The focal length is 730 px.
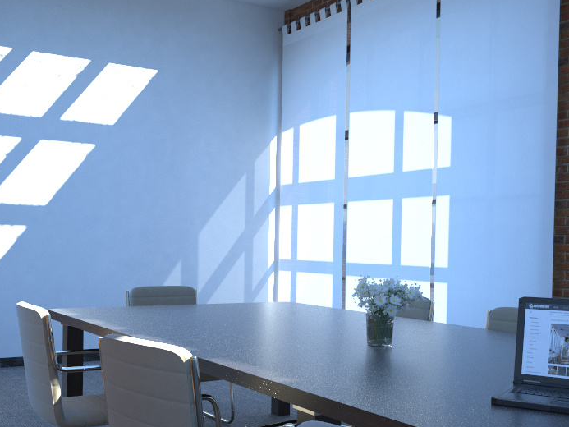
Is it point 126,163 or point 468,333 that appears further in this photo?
point 126,163

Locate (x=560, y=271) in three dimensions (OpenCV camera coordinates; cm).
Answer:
(205, 43, 543)

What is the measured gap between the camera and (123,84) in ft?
25.2

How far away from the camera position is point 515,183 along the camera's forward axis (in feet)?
18.8

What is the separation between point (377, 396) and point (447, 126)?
4647 millimetres

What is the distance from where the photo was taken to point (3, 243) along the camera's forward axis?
6.96 m

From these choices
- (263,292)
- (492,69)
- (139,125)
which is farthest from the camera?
(263,292)

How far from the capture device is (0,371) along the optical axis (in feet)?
21.9

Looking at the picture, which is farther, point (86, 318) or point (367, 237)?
point (367, 237)

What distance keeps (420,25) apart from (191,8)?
2.72 m

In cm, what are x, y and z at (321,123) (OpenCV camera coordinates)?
(40, -97, 794)

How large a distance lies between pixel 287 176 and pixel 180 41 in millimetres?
1903

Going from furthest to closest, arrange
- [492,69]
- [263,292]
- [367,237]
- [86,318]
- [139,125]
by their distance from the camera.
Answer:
[263,292]
[139,125]
[367,237]
[492,69]
[86,318]

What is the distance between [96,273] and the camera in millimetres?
7446

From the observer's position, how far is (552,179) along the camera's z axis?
5445 millimetres

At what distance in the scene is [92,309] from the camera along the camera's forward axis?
14.7 ft

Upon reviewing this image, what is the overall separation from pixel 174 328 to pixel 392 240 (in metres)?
3.66

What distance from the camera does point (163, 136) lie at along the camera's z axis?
7906mm

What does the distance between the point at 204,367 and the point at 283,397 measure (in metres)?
0.54

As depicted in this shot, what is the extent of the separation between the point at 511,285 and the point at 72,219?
4.27 m

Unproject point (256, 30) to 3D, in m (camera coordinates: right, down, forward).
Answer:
(-0.33, -2.11, 8.58)

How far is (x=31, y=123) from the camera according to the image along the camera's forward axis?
7.14 metres

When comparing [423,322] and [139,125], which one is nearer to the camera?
[423,322]
